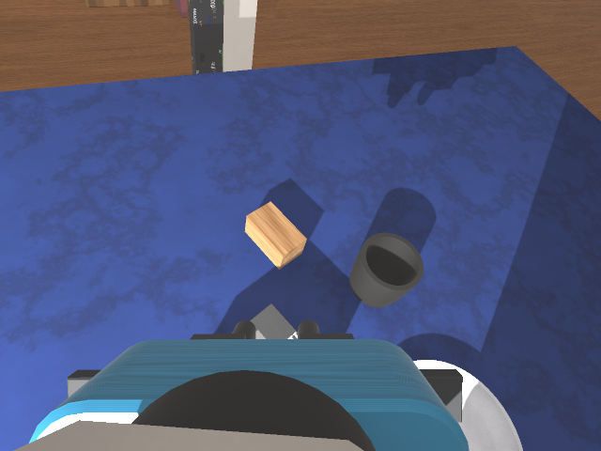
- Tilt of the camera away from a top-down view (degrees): 36
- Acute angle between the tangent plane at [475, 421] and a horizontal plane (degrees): 0
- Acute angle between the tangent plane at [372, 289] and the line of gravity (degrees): 3
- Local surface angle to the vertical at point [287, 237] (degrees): 90
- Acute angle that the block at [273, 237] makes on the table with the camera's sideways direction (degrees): 48
